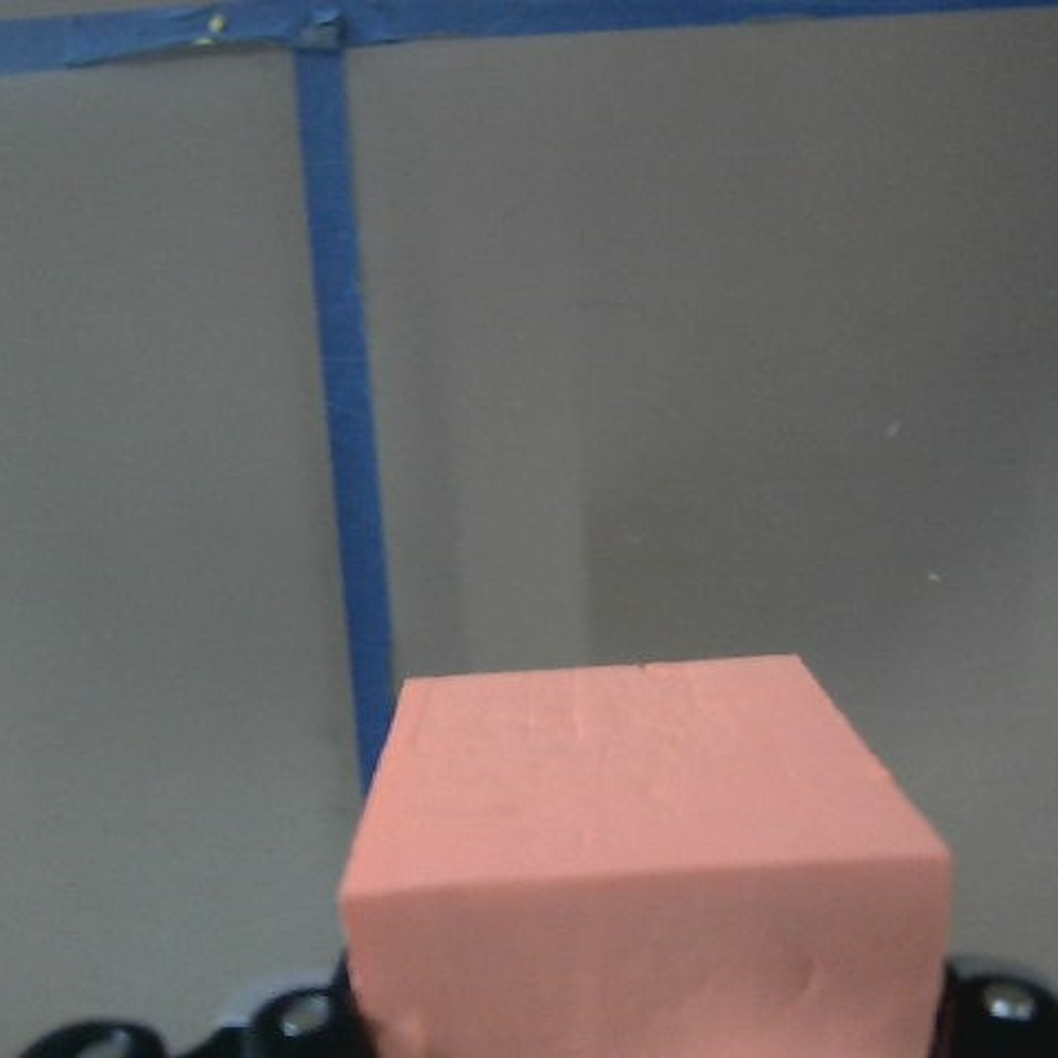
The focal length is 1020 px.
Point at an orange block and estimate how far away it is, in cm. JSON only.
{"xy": [635, 860], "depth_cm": 10.7}
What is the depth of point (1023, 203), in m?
0.196
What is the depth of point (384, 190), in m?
0.201
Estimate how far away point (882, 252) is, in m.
0.200
